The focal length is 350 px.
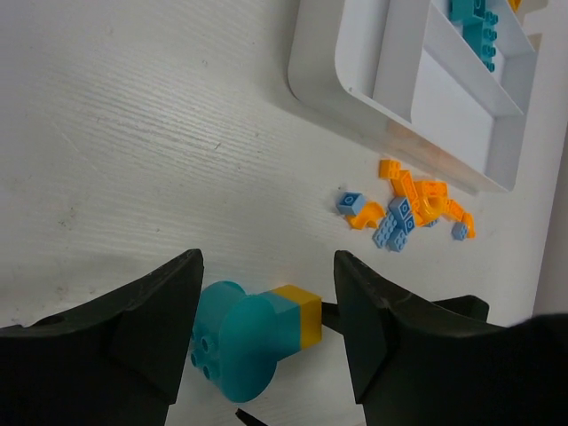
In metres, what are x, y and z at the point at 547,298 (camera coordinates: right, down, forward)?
(0.530, 0.164, 0.696)

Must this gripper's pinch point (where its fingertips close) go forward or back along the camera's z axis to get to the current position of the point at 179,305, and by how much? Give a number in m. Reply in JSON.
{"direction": "back", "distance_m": 0.035}

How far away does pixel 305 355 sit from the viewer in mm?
269

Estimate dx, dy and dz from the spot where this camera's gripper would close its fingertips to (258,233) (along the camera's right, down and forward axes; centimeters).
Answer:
(-1.2, -0.6, 7.7)

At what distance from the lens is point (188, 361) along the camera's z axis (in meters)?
0.204

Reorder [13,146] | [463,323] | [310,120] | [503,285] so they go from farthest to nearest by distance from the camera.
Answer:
1. [503,285]
2. [310,120]
3. [13,146]
4. [463,323]

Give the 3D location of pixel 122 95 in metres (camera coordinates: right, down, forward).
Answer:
(-0.079, -0.059, 0.165)

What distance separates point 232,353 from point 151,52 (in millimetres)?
161

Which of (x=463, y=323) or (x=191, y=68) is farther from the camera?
(x=191, y=68)

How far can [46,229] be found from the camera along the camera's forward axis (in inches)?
5.96

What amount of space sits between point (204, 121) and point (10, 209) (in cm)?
10.0

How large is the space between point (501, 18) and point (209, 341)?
44.4 centimetres

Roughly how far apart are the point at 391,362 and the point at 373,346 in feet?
0.049

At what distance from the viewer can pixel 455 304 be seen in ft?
0.605

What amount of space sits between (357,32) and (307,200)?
0.134m

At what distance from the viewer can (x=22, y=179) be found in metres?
0.144

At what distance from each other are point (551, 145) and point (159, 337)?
2.559 ft

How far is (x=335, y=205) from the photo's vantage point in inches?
10.68

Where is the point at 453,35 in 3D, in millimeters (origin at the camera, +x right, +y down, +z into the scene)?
(145, -158, 298)

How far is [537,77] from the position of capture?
0.546 m

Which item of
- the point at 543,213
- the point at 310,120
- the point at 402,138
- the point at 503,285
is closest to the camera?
the point at 310,120

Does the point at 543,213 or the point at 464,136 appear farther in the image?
the point at 543,213

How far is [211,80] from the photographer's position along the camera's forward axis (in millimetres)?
194

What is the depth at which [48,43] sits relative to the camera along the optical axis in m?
0.145

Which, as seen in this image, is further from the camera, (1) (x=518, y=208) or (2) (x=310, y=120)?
(1) (x=518, y=208)

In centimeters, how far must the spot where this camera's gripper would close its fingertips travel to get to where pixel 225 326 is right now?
5.9

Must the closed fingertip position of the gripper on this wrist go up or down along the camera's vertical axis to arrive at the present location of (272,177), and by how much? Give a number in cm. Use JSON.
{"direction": "up", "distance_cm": 4.3}
